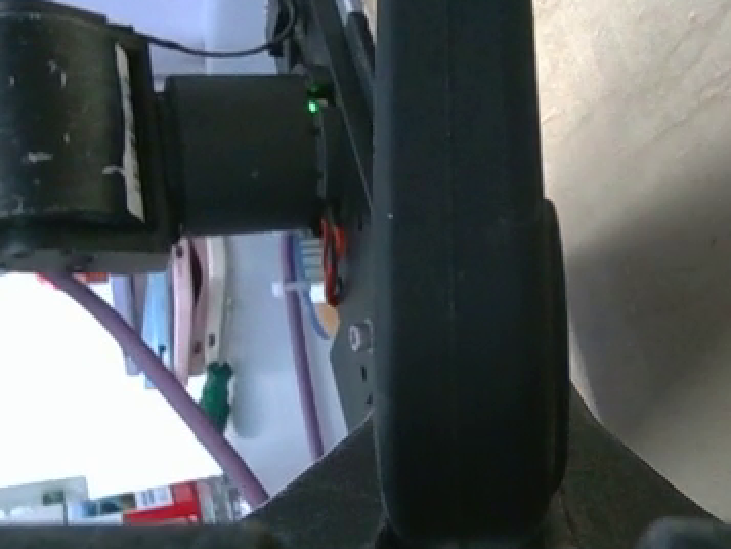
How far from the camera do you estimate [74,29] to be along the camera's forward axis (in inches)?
12.00

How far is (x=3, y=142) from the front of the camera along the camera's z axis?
0.293 metres

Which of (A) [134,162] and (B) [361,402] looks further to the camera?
(B) [361,402]

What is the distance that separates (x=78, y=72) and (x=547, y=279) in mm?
266

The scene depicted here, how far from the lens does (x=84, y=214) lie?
29.7cm

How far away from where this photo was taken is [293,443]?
1.757 feet

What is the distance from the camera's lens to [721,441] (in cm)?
15.9

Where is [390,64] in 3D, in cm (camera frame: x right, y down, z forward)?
(0.2, -1.7, 7.3)

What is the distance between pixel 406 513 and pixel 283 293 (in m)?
0.426

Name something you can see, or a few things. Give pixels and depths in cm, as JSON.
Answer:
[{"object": "black phone", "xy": [457, 173], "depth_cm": 6.8}]

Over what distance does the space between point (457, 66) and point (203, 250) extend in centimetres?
61.3

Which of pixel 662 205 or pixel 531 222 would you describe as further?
pixel 662 205

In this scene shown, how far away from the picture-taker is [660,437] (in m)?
0.179

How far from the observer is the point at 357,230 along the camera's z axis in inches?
13.20

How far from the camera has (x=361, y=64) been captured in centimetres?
34.1

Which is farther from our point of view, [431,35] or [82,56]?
[82,56]

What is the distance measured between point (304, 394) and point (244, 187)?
0.156 m

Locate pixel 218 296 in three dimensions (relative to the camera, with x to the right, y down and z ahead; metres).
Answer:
(-0.107, 0.016, 0.682)
